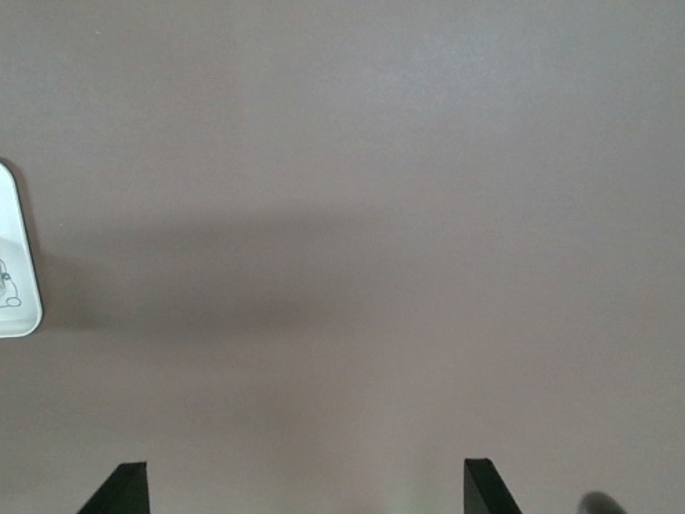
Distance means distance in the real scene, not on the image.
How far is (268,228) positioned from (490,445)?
39.4cm

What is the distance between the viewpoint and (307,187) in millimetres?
612

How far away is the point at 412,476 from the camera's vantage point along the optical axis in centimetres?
69.1

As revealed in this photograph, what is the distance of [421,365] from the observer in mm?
656

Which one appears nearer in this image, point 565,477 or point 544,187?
point 544,187

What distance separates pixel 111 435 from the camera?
69.2 cm

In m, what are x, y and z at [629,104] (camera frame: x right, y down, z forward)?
(0.311, -0.166, 0.582)

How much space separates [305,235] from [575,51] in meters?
0.353

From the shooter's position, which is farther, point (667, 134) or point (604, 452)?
point (604, 452)

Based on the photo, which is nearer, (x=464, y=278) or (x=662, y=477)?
(x=464, y=278)

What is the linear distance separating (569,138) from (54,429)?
2.402 feet

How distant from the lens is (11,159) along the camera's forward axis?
615 mm

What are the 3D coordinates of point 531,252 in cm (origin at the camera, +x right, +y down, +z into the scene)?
(21.9, -0.5, 62.1)

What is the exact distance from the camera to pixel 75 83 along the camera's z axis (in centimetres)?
59.5

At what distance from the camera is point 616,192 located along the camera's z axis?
1.979 feet

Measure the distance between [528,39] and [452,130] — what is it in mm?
121

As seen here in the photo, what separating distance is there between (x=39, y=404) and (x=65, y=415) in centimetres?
3.6

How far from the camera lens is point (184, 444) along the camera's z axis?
69.1cm

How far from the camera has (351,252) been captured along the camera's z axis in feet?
2.059

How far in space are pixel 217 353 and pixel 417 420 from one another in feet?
0.875

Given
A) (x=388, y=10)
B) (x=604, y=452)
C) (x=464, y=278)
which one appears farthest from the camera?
(x=604, y=452)

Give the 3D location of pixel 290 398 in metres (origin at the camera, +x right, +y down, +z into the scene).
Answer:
(-0.066, 0.180, 0.672)

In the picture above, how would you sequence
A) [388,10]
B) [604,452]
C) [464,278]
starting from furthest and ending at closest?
[604,452], [464,278], [388,10]
